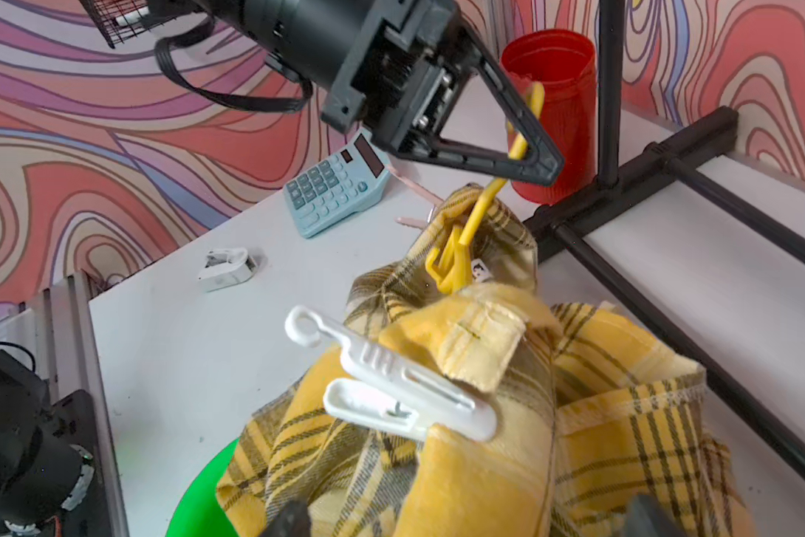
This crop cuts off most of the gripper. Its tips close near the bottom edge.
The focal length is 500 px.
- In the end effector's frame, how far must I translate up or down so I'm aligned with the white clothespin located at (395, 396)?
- down: 1.1 inches
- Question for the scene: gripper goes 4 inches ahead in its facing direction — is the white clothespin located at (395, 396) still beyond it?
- no
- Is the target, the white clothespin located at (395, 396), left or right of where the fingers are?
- left
